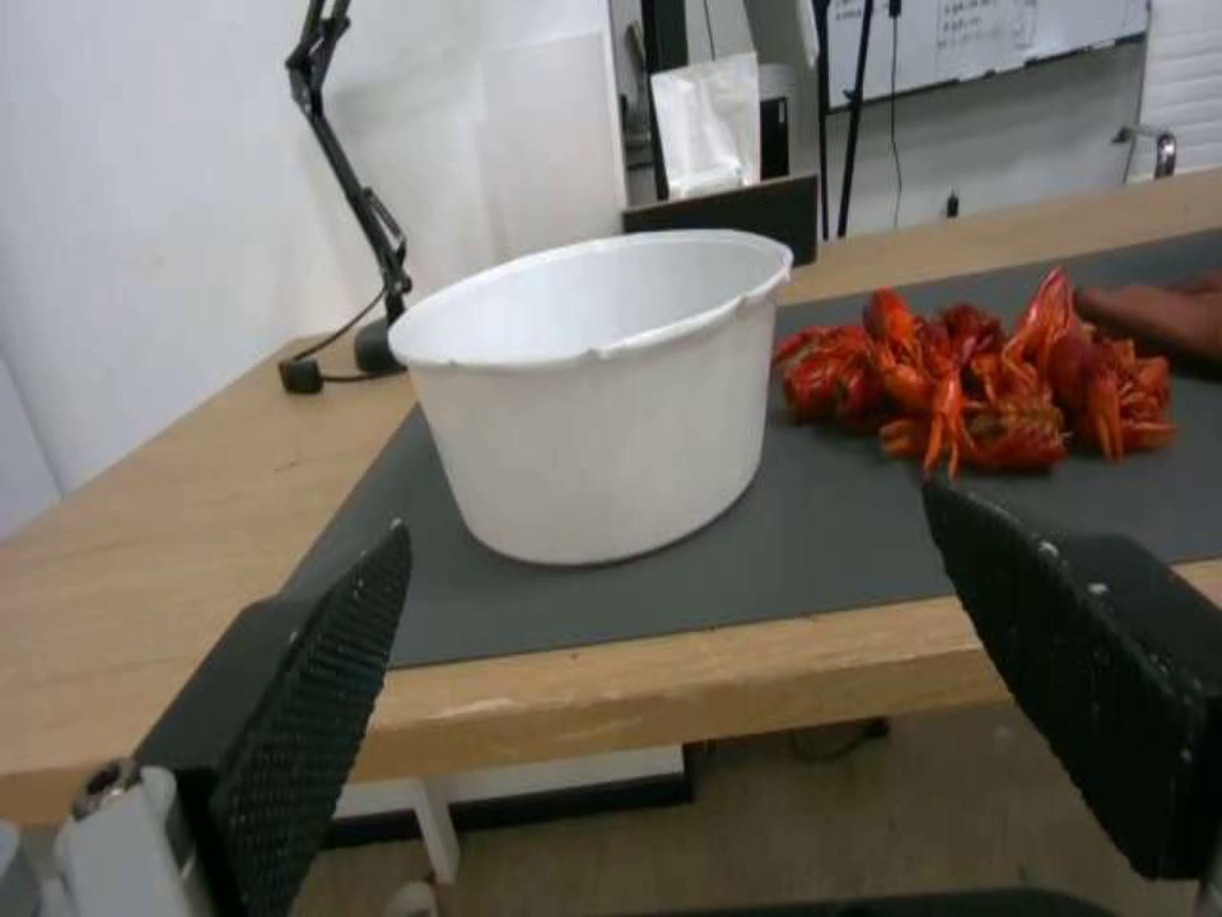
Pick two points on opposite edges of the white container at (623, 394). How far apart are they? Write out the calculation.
True size ≈ 17.6 cm
Endpoints: (436, 441), (768, 358)
Size in the image = √((768 - 436)² + (441 - 358)²) = 342 px
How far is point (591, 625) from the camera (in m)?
0.282
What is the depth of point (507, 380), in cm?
27.9
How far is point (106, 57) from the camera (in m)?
0.777
